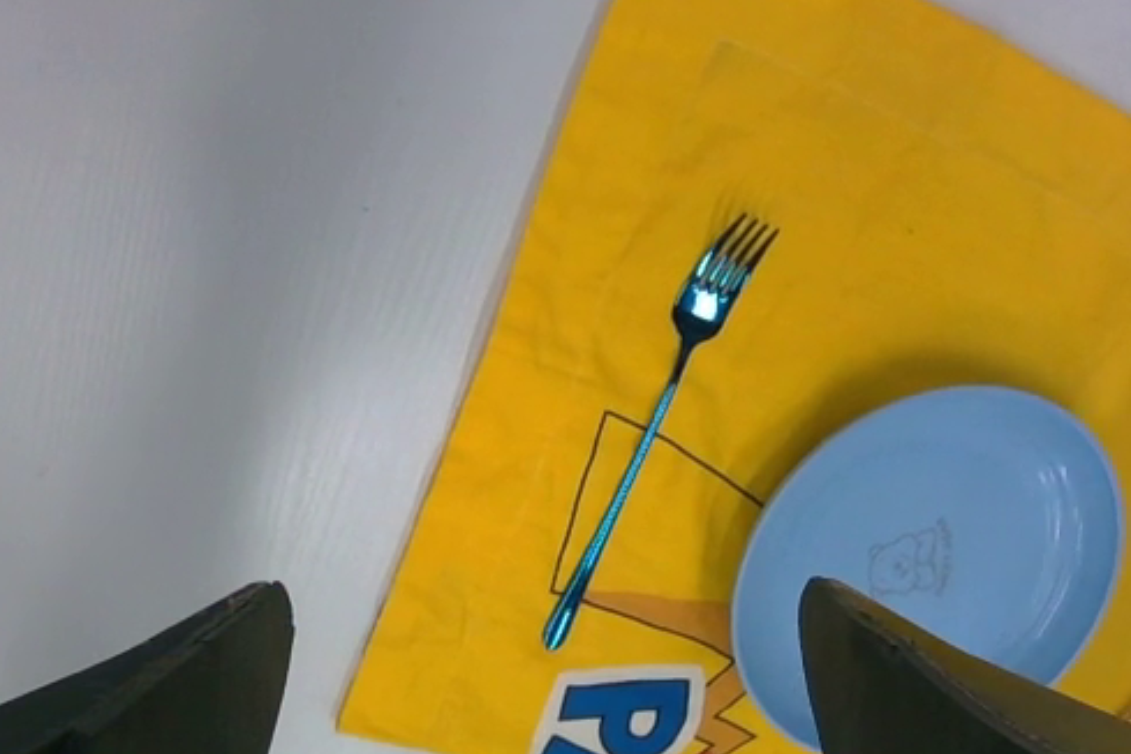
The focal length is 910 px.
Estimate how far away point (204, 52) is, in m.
0.320
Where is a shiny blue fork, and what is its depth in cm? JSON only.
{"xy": [701, 308], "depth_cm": 38.2}
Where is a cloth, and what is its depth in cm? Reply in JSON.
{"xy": [991, 227], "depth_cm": 38.9}
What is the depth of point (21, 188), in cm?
32.6
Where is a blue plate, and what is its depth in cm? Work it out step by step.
Pixel: (965, 505)
Opposite edges: (734, 608), (1120, 501)
Size in the image = sqrt((1120 - 734)^2 + (608 - 501)^2) = 401 px
True size ≈ 19.3 cm
Depth = focal length * true size / size in the image = 910 * 19.3 / 401 = 43.8 cm
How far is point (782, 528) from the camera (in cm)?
41.2
